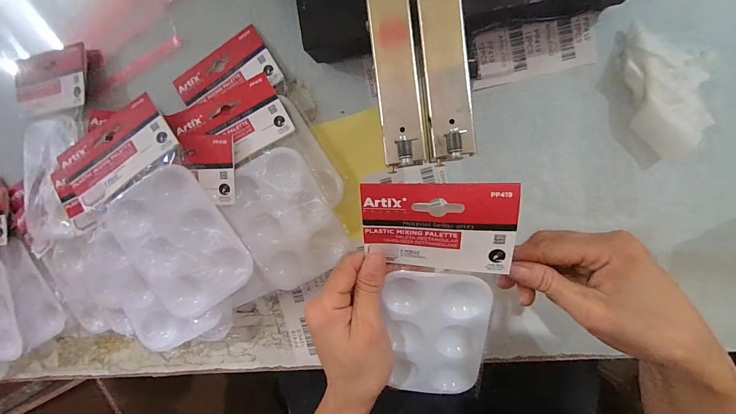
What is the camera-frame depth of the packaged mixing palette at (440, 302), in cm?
23.8
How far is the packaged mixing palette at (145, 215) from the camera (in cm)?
27.9
